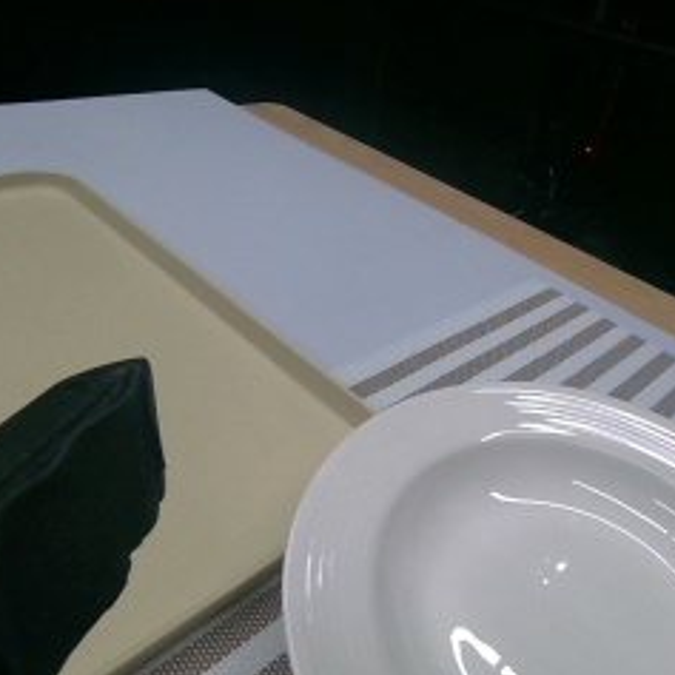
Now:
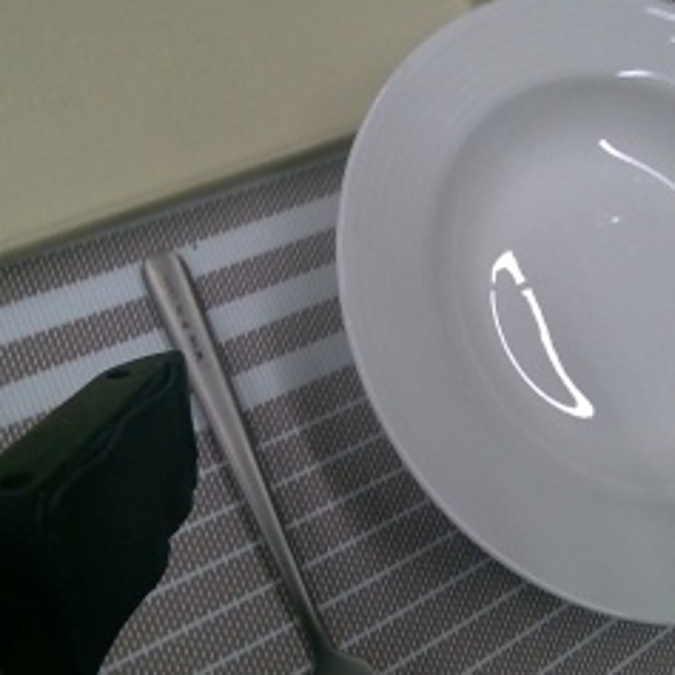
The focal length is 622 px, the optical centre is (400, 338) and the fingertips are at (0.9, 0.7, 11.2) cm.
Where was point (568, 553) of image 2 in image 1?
out of view
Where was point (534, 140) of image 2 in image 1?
[439, 512]
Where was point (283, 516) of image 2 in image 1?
out of view
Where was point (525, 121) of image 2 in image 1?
[425, 498]
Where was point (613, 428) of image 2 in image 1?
out of view
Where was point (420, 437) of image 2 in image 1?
out of view
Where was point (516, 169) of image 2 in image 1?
[436, 541]
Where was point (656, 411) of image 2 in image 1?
out of view
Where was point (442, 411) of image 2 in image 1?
out of view
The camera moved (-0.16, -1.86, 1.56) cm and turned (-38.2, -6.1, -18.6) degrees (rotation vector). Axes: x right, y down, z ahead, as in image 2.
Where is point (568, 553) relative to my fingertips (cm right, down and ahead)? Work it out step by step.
In image 1: out of view, so can't triangulate
Estimated depth ≈ 17.6 cm
Right of the camera = (x - centre x) · depth / focal length = (568 - 400) · 17.6 / 622 = 4.8 cm
Down from the camera = (y - centre y) · depth / focal length = (553 - 338) · 17.6 / 622 = 6.1 cm
From the fingertips = (right, down, depth) - fingertips = (4.8, 6.1, 17.6) - (0.9, 0.7, 11.2) = (3.9, 5.4, 6.4) cm
Between the fingers? no
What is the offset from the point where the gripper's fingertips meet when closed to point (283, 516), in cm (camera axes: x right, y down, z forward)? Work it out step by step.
In image 1: out of view, so can't triangulate
Estimated depth ≈ 18.6 cm
Right of the camera = (x - centre x) · depth / focal length = (283 - 400) · 18.6 / 622 = -3.5 cm
Down from the camera = (y - centre y) · depth / focal length = (516 - 338) · 18.6 / 622 = 5.3 cm
From the fingertips = (right, down, depth) - fingertips = (-3.5, 5.3, 18.6) - (0.9, 0.7, 11.2) = (-4.4, 4.6, 7.4) cm
Between the fingers? no
